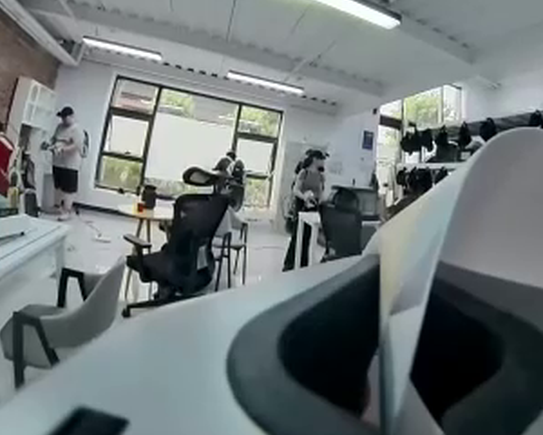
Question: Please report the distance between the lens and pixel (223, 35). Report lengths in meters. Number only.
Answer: 3.177

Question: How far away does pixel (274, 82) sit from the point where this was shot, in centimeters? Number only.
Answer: 377.5

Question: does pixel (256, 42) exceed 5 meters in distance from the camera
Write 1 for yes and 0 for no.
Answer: 0

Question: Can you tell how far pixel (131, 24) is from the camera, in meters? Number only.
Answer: 3.062

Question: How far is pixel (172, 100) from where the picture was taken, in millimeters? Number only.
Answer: 4517

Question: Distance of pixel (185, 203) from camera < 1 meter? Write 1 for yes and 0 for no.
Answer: 0

